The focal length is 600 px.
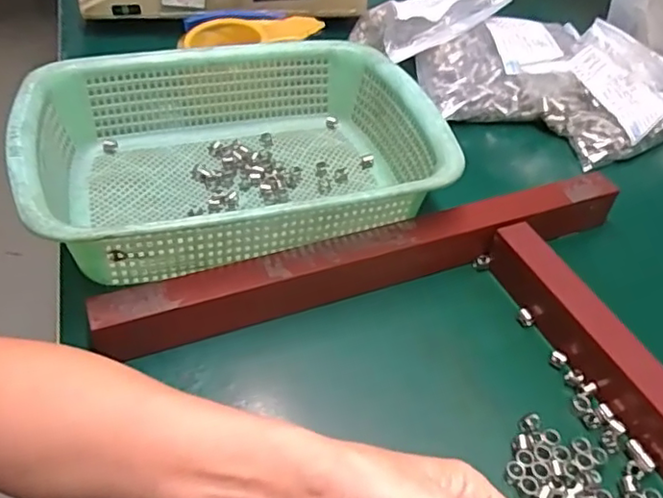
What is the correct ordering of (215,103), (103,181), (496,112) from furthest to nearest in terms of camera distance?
(496,112)
(215,103)
(103,181)

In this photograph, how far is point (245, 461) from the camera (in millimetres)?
271

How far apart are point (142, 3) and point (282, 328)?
451 mm

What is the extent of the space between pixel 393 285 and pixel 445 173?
0.298 ft

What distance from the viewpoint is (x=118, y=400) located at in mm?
296

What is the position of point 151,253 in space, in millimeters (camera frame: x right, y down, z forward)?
(-112, 3, 371)

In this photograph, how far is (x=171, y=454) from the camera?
0.278 meters

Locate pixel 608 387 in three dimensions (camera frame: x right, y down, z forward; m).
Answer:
(0.174, 0.087, 0.374)

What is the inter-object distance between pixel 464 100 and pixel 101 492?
18.44 inches

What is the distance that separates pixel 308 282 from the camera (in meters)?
0.395

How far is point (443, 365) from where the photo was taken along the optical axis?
396mm

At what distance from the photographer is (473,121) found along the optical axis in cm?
59.8

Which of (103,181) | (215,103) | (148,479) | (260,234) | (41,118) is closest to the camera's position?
(148,479)

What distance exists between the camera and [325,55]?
0.537m

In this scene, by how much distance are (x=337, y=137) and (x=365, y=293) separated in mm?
181

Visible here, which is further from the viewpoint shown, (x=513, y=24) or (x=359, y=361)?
(x=513, y=24)

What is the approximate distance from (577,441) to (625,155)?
32.7 centimetres

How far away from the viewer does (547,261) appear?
415 millimetres

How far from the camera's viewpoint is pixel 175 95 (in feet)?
1.682

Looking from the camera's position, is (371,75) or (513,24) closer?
(371,75)

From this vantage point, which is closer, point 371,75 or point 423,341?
point 423,341

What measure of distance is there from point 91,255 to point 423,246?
0.719ft

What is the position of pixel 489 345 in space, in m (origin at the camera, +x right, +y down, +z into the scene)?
(0.109, 0.066, 0.410)
